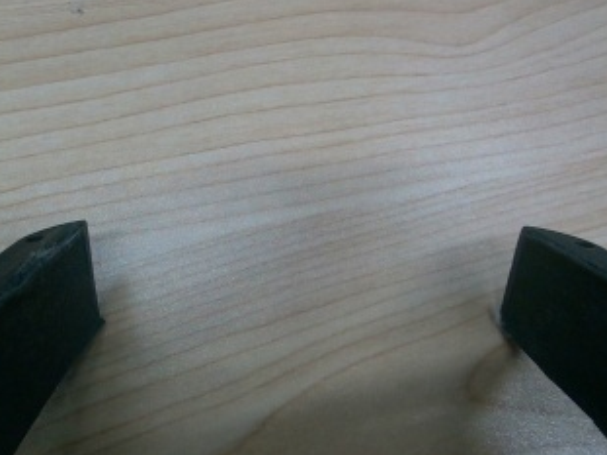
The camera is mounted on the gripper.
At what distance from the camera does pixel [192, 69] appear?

Approximately 0.121 m.

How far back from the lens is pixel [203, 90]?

It's roughly 0.119 m from the lens.

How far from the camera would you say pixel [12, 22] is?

Depth: 0.121 m.

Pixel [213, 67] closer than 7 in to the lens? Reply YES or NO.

YES

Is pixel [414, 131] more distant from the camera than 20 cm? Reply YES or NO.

NO

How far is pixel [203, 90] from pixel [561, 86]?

That's roughly 0.104 m.

